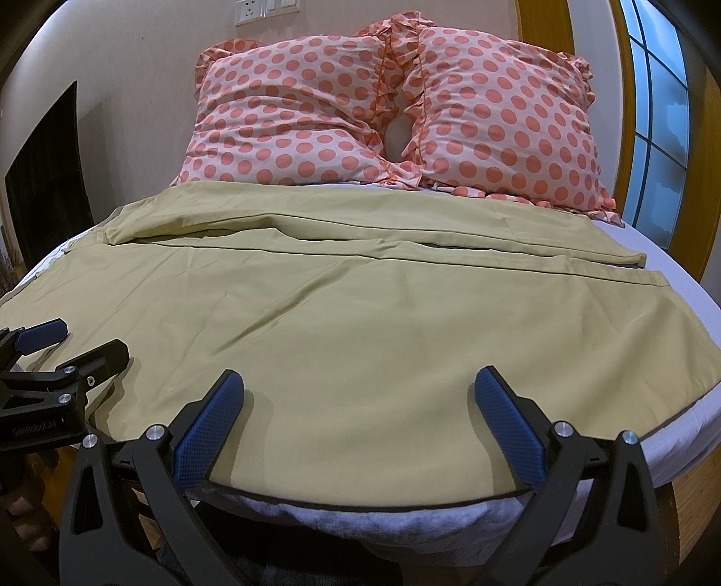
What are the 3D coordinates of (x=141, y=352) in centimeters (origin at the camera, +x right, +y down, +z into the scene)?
(-12.9, 3.4, 12.3)

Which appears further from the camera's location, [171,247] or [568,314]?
[171,247]

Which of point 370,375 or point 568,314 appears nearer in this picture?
point 370,375

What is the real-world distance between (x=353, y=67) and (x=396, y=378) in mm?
557

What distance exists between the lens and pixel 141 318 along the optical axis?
147 mm

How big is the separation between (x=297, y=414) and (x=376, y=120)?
576 mm

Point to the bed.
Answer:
(667, 455)

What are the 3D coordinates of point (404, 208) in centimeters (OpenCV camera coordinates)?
(4.9, -9.6, 30.0)

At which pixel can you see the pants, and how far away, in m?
(361,325), 0.147 m

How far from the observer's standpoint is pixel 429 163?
40.9 centimetres

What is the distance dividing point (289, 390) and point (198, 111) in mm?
649

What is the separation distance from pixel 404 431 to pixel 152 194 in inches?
37.39

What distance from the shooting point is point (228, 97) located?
0.417m

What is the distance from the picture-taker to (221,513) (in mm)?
73

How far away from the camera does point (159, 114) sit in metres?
0.510

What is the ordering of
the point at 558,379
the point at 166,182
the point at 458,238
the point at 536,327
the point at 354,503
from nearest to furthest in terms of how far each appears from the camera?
the point at 354,503
the point at 558,379
the point at 536,327
the point at 458,238
the point at 166,182

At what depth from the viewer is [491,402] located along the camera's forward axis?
9.1 centimetres

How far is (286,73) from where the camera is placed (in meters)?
0.404

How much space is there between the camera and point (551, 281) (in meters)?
0.183
